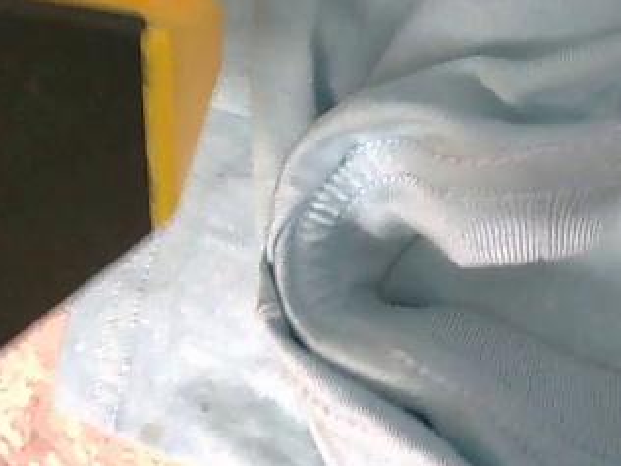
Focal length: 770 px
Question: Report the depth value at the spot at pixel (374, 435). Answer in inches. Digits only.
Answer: 5

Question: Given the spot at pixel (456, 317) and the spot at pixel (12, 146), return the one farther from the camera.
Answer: spot at pixel (456, 317)

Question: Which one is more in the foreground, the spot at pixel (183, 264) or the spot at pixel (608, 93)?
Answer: spot at pixel (608, 93)

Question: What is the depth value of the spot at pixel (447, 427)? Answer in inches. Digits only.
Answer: 5

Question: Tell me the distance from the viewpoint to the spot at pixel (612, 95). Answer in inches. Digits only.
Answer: 5

